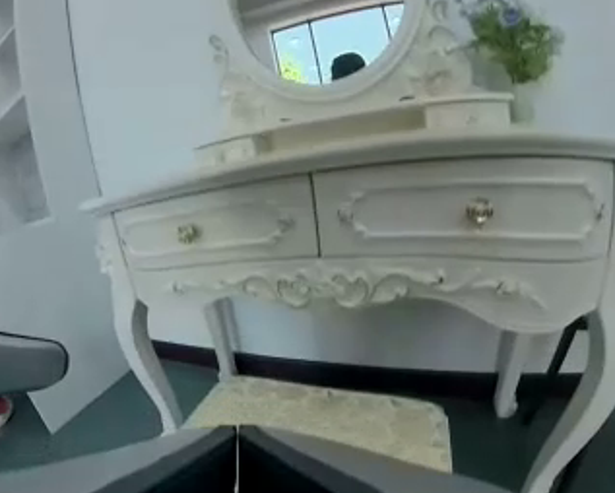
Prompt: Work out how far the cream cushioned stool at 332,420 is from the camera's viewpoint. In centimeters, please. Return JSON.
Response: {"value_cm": 35.4}

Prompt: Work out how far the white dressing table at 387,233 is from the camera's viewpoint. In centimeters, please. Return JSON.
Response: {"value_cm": 38.9}

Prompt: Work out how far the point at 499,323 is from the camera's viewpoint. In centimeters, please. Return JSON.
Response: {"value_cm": 36.4}

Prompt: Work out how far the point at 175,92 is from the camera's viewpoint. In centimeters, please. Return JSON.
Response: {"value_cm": 83.2}

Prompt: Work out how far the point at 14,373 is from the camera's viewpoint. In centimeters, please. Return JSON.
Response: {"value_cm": 7.9}

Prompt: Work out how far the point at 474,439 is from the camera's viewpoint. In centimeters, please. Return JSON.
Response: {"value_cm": 73.7}

